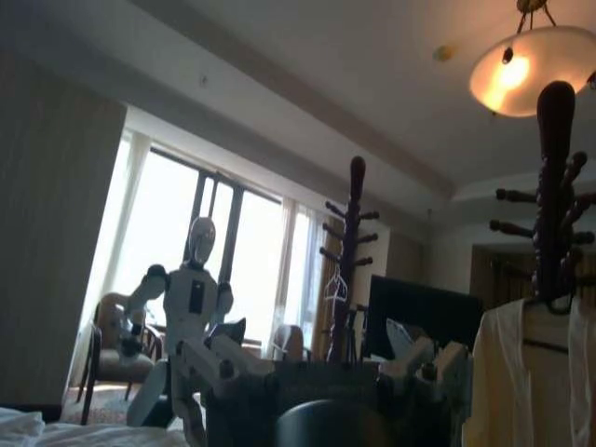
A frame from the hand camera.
> Under 4 feet from the camera, the surface at column 123, row 377? Yes or no?
No.
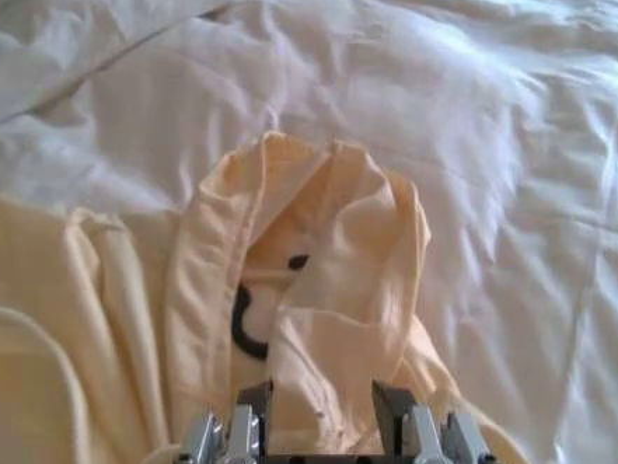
> Under 3 feet from the camera, the surface at column 97, row 154? Yes or no?
Yes.
